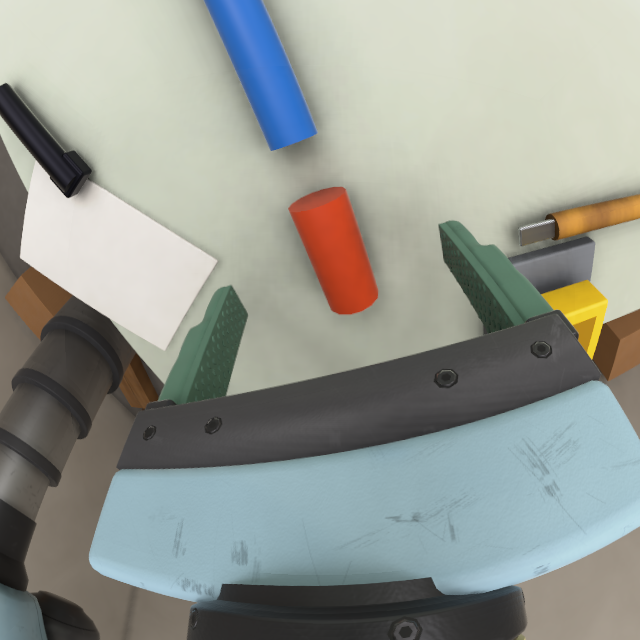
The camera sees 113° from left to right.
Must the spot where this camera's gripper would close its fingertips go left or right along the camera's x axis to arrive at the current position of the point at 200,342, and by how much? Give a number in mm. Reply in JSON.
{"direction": "left", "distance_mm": 55}

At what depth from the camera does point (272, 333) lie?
0.21 metres

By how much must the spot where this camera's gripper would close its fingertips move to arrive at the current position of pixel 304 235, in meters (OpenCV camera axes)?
(-0.015, -0.015, -0.009)

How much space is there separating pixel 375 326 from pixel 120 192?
17.3 cm

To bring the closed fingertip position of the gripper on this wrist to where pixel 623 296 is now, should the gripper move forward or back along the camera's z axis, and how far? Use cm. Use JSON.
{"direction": "forward", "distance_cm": 3.4}

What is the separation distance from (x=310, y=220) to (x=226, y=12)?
0.10 m

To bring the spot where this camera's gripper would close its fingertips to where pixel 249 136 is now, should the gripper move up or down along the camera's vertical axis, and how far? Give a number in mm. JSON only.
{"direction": "up", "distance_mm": 63}

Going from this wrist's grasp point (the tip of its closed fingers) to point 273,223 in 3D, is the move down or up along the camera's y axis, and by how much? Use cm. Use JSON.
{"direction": "up", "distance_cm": 2.7}

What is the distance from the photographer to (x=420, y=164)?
0.465 feet

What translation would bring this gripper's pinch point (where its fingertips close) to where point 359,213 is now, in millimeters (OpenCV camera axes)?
(12, -31, 8)

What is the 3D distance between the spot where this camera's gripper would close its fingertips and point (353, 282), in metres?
0.01

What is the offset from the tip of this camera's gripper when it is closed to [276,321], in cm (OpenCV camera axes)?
(-3.5, 2.4, 5.1)

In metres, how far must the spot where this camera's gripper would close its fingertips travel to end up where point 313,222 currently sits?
0.03

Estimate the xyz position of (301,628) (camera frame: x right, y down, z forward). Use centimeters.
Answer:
(-0.2, 3.5, 2.5)

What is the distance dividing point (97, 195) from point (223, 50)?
104mm

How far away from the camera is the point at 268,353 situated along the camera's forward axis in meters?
0.22

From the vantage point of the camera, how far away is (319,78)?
117 mm

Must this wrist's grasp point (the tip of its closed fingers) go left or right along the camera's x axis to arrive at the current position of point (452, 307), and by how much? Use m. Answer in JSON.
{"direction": "right", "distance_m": 0.076}

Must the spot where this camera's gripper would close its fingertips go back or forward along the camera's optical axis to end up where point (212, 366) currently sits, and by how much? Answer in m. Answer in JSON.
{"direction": "back", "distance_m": 0.031}

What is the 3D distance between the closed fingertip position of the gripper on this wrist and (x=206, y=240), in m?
0.07
